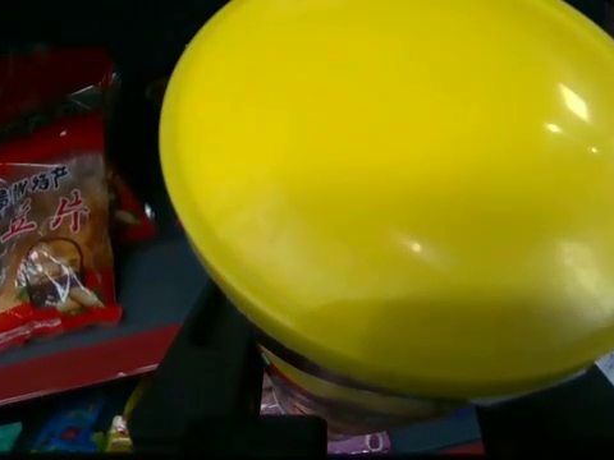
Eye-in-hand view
In this image, the depth of point (147, 65) is roughly 557 millimeters.
In this image, the depth of point (156, 294) is roughly 450 millimeters.
In this image, the depth of point (88, 398) is roughly 846 millimeters.
In this image, the depth of point (100, 187) is roughly 508 millimeters.
In this image, the depth of point (86, 318) is roughly 431 millimeters.
In this image, the depth of point (8, 294) is roughly 452 millimeters.
The depth of point (58, 247) is 450 millimeters.
The straight-line distance between point (88, 398) and point (100, 187) is 551 millimeters.
